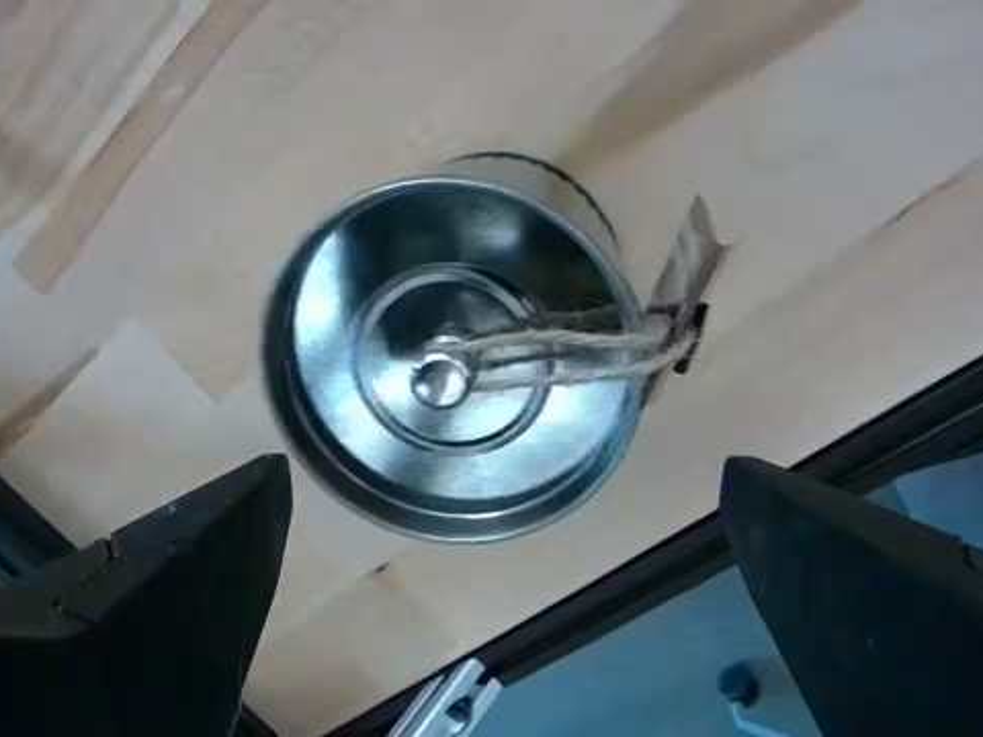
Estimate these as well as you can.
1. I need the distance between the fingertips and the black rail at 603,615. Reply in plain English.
Right now, the black rail at 603,615 is 169 mm from the gripper tips.
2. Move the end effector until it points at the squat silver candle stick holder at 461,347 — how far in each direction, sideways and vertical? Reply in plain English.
The lateral and vertical move bringing the gripper in line with the squat silver candle stick holder at 461,347 is 7 mm left and 17 mm up.
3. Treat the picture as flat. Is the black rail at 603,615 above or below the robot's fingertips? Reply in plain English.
In the picture, the black rail at 603,615 is below the robot's fingertips.
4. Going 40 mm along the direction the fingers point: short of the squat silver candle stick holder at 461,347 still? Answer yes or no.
No.
